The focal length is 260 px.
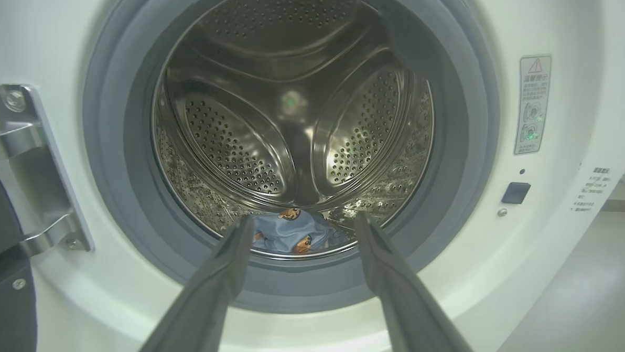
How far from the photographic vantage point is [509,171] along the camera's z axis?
0.231 m

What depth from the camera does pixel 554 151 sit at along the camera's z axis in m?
0.222

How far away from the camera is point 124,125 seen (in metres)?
0.183

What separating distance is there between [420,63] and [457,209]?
0.137 metres

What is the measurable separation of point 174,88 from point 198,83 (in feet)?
0.153

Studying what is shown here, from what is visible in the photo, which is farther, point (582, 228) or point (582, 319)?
point (582, 319)

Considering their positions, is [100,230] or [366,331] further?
[366,331]

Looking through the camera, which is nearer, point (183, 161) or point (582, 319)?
point (183, 161)

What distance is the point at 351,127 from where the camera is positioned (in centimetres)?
55.9

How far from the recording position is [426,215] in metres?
0.267

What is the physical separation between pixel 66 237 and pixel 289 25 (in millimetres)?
452

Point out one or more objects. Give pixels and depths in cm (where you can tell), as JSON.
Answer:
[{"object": "steel drum", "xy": [290, 96], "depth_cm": 52.9}, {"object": "metal hinge bracket", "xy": [28, 163]}, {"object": "grey gasket", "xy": [458, 149], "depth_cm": 23.0}]

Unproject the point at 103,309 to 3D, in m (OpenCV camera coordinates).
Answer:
(-0.209, 0.133, 0.237)

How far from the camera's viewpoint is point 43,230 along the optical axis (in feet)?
0.597

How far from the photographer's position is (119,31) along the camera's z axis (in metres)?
0.158

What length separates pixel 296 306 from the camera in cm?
28.0

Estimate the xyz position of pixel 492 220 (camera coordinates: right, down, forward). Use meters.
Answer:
(0.184, 0.046, 0.254)

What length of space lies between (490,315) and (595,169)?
0.197 meters
